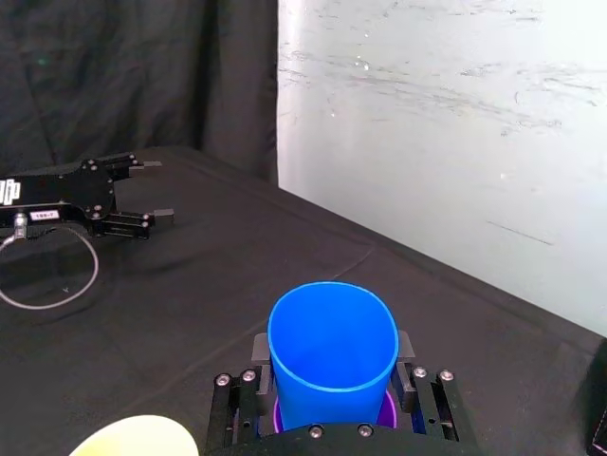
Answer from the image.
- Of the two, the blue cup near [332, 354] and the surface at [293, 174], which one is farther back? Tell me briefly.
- The surface at [293, 174] lies farther out.
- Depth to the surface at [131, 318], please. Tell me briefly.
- 36.3 cm, roughly.
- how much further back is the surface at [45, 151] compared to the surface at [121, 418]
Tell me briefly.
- Close to 41.2 cm.
